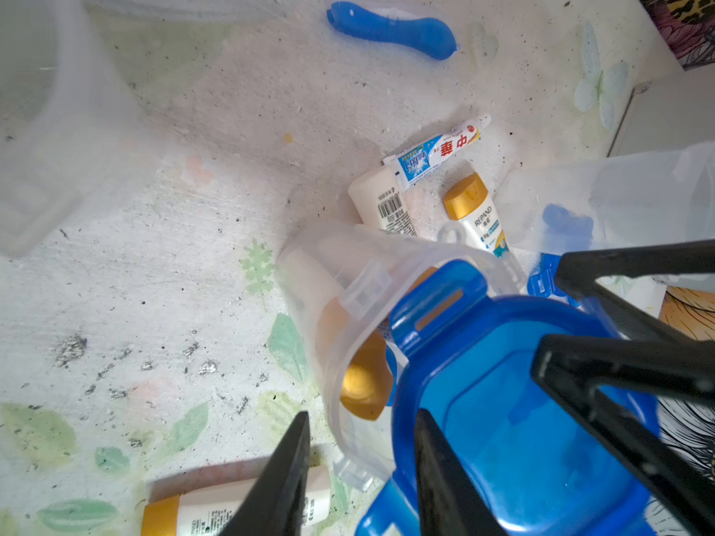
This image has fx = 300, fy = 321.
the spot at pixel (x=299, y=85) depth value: 19.3 cm
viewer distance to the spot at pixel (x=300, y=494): 8.4 cm
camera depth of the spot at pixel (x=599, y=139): 34.3 cm
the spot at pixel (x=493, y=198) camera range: 28.6 cm
